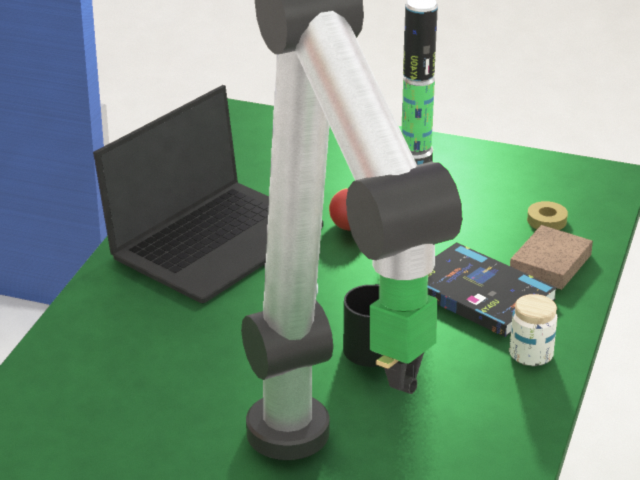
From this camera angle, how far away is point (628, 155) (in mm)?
4661

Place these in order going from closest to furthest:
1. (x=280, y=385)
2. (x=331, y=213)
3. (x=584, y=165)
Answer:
(x=280, y=385) → (x=331, y=213) → (x=584, y=165)

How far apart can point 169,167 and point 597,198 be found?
0.78 metres

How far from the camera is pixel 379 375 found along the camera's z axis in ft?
8.00

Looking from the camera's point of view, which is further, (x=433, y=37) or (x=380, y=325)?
(x=433, y=37)

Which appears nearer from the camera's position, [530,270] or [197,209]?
[530,270]

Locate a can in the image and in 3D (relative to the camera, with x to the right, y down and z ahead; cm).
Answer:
(418,114), at (16.5, -21.0, 265.9)

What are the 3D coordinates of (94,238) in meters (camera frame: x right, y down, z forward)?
(-0.546, -0.004, 3.843)

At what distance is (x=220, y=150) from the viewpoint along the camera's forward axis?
2.84m

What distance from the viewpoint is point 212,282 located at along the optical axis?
2.63 m

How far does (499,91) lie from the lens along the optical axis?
499.8cm

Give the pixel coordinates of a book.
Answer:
(481, 287)

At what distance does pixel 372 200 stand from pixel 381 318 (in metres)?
0.16

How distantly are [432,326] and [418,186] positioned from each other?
0.19m

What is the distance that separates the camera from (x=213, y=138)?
2821 millimetres

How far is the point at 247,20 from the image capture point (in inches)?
213.82

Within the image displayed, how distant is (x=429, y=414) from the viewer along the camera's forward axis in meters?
2.36

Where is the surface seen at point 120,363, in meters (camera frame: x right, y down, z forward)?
(-0.309, 0.191, 2.462)

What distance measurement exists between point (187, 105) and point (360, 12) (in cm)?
92.7
